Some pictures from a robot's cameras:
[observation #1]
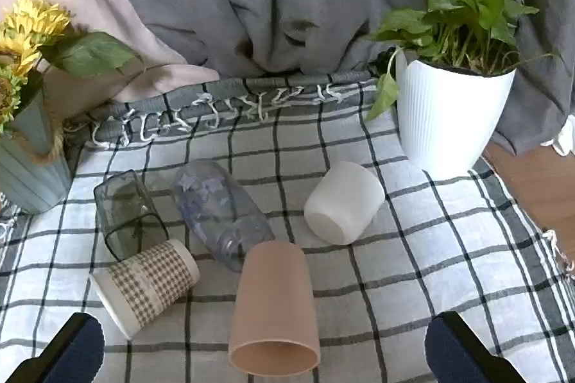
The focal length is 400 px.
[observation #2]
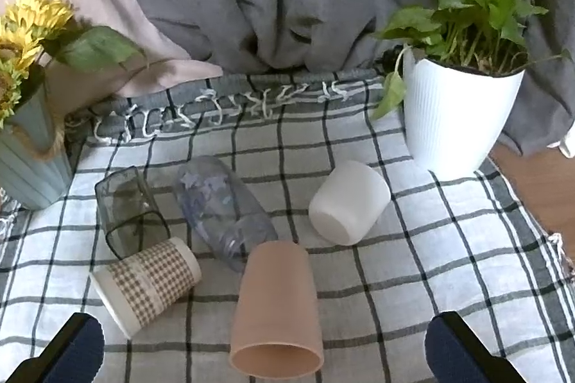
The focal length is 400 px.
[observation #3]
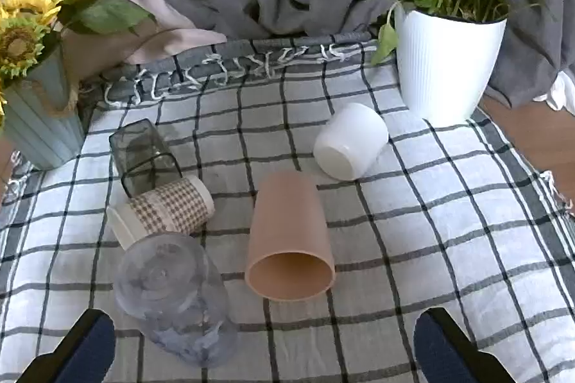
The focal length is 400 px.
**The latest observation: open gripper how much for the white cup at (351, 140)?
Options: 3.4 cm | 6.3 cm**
6.3 cm

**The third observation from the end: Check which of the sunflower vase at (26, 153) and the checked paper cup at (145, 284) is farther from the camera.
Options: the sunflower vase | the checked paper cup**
the sunflower vase

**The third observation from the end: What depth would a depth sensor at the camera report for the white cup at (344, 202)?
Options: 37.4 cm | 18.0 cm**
37.4 cm

